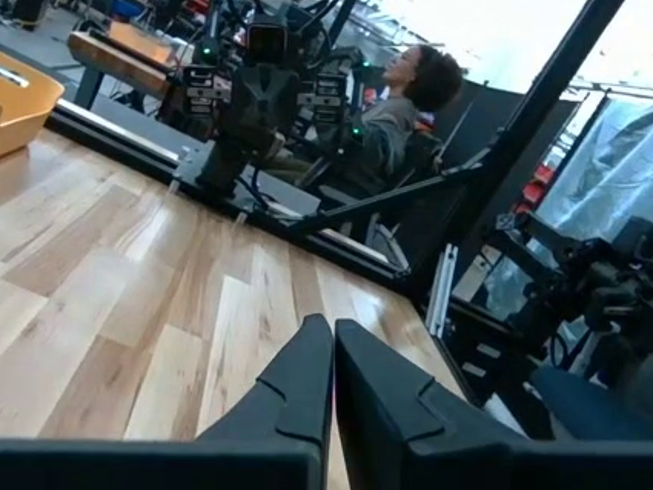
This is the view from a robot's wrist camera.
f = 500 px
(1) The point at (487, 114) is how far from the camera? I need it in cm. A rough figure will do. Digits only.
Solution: 389
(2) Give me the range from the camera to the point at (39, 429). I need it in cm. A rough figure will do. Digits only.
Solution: 26
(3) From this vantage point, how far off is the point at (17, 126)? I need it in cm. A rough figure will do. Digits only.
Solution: 50
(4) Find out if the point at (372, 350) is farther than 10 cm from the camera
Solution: no
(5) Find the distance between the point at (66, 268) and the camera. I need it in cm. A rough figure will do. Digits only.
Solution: 41
